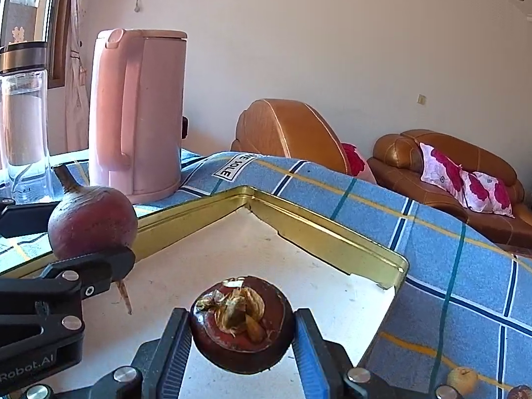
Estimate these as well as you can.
To get the small yellow fruit at column 462, row 378 centred in the shot as soon as possible, should the camera turn right or left?
=> right
Rebuilding this photo as paper cutout layers, should the dark fruit at column 242, row 320 be placed in front of the small yellow fruit at column 462, row 378?
=> yes
If the camera wanted to lean toward the small yellow fruit at column 462, row 378, which way would it lean, right or left?
=> right
If the only one of the small yellow fruit at column 462, row 378 and the dark fruit at column 242, row 320 left unmoved is the one nearest the lens, is the small yellow fruit at column 462, row 378 left unmoved?
=> no
